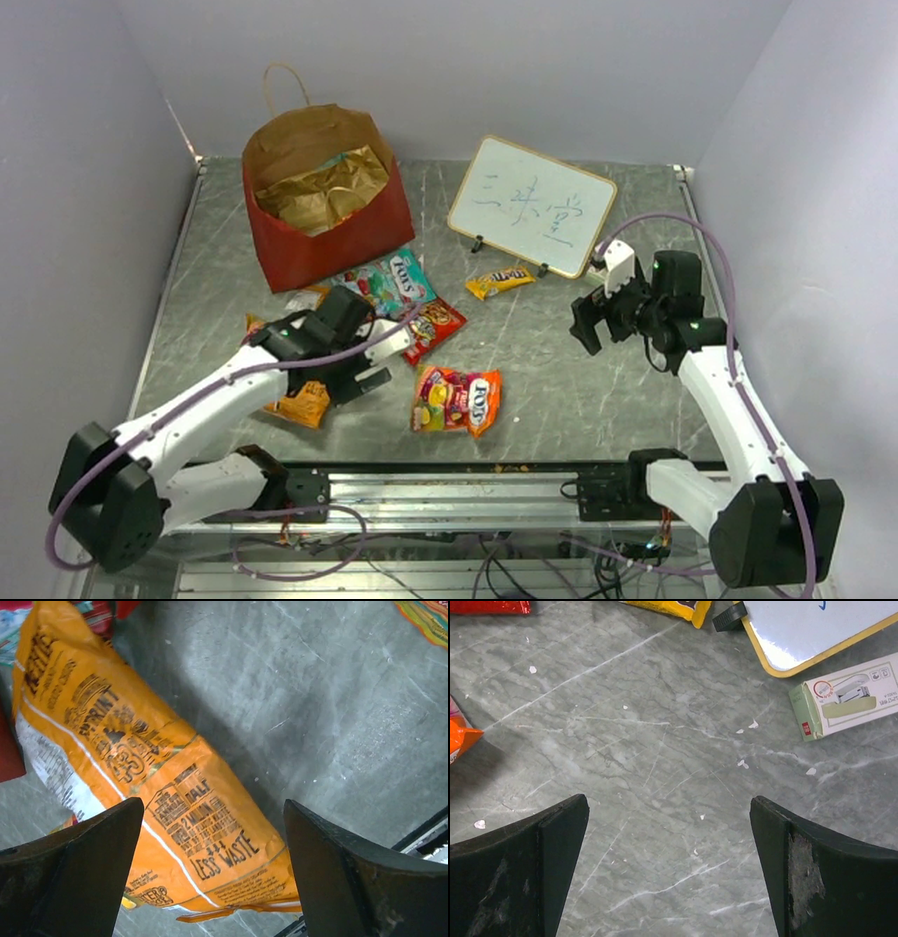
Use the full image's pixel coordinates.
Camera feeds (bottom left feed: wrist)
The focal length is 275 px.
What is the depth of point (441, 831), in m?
0.197
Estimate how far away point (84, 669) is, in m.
0.170
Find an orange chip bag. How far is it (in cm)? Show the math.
Position in the image: (140, 783)
Endpoints: (21, 627), (233, 913)
Apparent span = sqrt((233 - 21)^2 + (913 - 627)^2) = 356 px
Actual span ≈ 27.3 cm
Distance = focal length * actual span / apparent span = 275 * 27.3 / 356 = 21.1 cm
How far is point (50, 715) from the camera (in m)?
0.204
